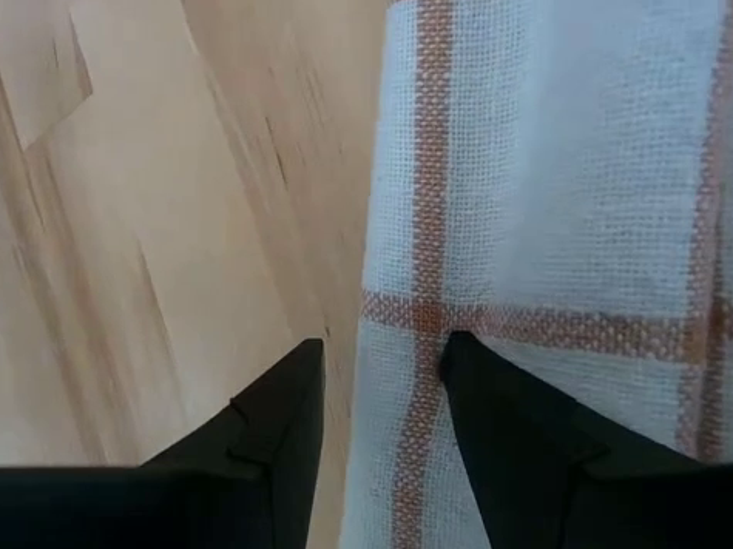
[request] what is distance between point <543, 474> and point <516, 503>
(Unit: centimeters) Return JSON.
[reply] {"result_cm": 1.1}
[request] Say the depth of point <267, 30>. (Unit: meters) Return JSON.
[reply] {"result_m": 0.130}
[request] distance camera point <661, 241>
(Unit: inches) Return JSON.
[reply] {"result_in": 3.5}
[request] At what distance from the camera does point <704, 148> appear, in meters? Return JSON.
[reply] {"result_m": 0.087}
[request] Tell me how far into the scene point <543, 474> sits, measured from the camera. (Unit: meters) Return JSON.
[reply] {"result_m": 0.066}
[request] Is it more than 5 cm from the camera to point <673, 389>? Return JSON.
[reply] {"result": true}
